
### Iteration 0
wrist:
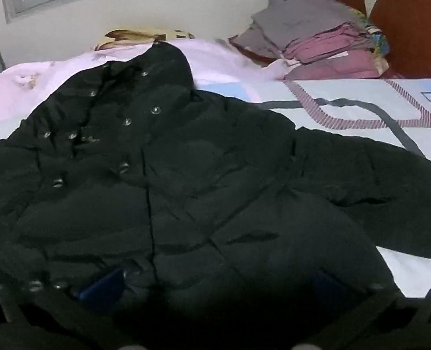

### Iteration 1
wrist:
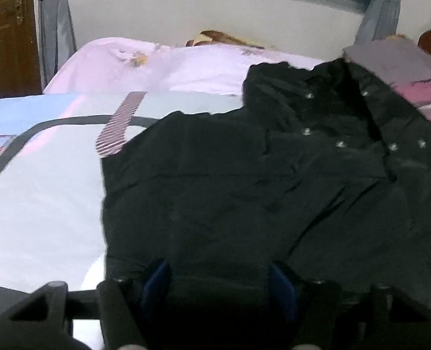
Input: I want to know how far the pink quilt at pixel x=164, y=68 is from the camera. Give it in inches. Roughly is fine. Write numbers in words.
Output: twenty-six inches
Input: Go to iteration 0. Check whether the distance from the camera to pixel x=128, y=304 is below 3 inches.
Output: no
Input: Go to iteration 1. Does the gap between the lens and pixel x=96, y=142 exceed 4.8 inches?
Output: yes
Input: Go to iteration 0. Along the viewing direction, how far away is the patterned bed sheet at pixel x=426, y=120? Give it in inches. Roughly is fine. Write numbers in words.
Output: sixteen inches
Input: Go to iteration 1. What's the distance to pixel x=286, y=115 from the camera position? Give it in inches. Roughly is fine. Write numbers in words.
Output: eleven inches
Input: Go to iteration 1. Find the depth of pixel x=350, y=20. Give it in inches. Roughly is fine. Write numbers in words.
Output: fifty-seven inches
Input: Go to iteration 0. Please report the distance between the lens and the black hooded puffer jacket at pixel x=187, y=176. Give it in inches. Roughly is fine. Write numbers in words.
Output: ten inches
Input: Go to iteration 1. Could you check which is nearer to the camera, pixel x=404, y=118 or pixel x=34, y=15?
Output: pixel x=404, y=118
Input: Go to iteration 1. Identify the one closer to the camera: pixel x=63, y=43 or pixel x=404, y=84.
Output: pixel x=404, y=84
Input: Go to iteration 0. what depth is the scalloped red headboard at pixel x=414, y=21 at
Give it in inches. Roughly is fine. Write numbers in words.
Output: thirty-eight inches
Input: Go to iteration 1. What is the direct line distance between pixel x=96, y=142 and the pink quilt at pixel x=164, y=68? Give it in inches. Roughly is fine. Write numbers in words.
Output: sixteen inches
